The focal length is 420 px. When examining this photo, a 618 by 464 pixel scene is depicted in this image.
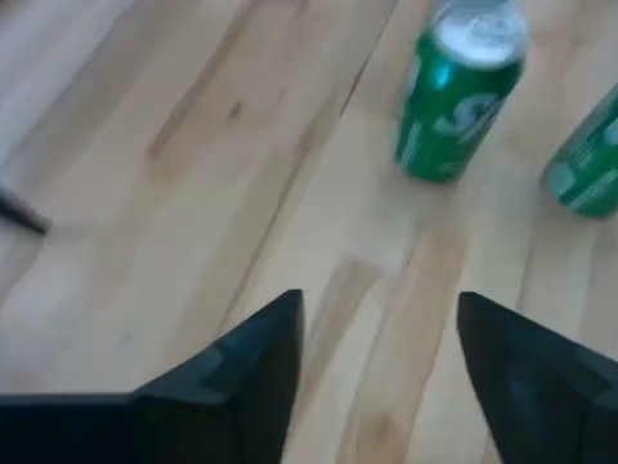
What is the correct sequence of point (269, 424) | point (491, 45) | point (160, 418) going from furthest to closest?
1. point (491, 45)
2. point (269, 424)
3. point (160, 418)

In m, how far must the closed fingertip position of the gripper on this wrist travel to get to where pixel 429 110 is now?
0.18

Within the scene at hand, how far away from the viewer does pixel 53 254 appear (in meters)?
0.31

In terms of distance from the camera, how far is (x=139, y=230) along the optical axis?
31.4cm

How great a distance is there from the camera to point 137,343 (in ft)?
0.93

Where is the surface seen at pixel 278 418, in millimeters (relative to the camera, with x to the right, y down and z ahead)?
(-6, 36, 81)

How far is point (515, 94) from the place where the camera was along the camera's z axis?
358mm

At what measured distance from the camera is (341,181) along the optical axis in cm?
32.7

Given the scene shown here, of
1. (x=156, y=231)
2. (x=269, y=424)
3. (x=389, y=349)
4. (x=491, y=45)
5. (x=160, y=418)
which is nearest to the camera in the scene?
(x=160, y=418)

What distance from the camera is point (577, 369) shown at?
2.41 inches

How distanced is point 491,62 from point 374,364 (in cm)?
19.6

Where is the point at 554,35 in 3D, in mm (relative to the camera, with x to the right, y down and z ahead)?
(239, -191, 386)

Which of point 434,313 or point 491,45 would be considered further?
point 434,313

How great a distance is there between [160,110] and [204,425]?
0.34 m

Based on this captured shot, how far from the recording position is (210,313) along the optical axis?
0.29m

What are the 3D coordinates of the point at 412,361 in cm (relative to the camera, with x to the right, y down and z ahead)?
(7.0, 8.7, 27.6)

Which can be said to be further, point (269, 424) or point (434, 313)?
point (434, 313)

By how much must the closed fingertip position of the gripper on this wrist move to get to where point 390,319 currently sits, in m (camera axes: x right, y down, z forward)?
(0.038, 0.040, 0.179)

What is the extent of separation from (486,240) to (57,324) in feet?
1.01

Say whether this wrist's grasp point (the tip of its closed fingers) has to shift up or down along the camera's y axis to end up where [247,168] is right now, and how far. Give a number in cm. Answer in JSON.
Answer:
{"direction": "up", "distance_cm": 7.0}

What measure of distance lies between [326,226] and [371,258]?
1.63 inches

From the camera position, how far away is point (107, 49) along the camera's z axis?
1.235ft

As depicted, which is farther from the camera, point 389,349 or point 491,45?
point 389,349

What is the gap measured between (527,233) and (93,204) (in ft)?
1.08

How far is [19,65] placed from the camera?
370 millimetres

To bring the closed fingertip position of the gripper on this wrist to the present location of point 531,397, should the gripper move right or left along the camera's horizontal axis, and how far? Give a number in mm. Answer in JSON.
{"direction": "right", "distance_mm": 19}

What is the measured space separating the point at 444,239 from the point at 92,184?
0.27 metres
